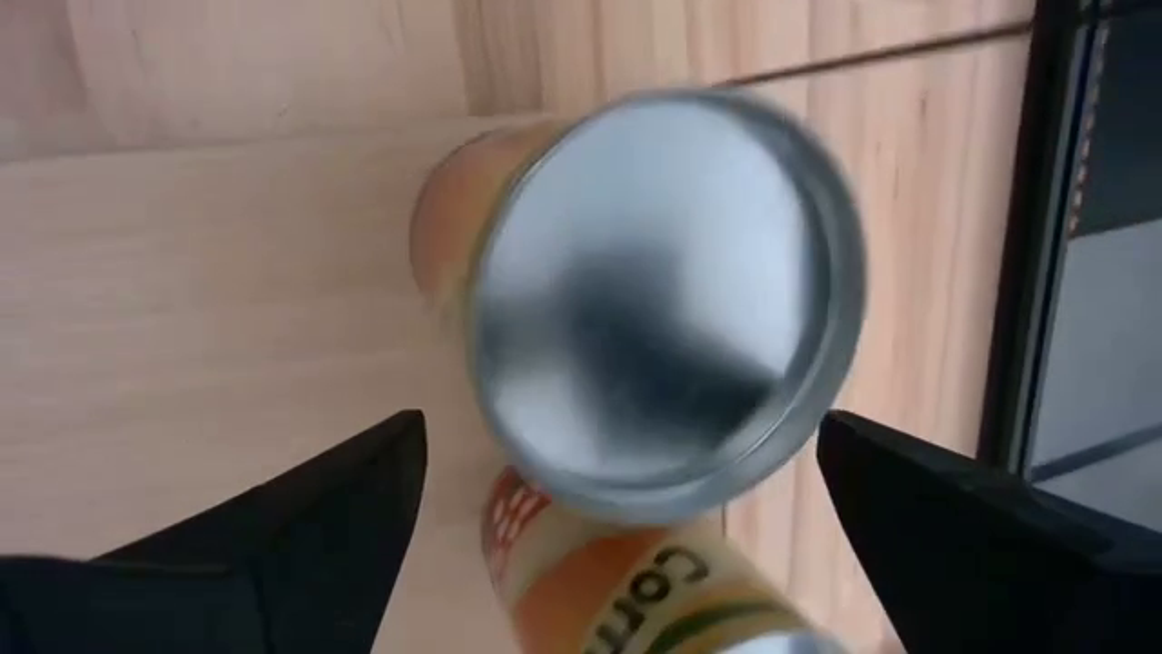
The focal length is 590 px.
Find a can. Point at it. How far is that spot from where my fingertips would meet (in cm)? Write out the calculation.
Where the fingertips would meet: pixel (633, 431), depth ≈ 10.9 cm
Can: pixel (640, 237), depth ≈ 8.8 cm
Forward = object depth - fingertip depth = 8.8 - 10.9 = -2.1 cm
Right of the fingertips ≈ -0.1 cm
Down from the fingertips ≈ -3.3 cm
Straight-line distance = √(forward² + right² + down²) = √((-2.1)² + (-0.1)² + (-3.3)²) = 3.9 cm
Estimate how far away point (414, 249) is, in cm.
16.4
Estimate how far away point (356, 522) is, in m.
0.078
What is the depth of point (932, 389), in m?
0.327
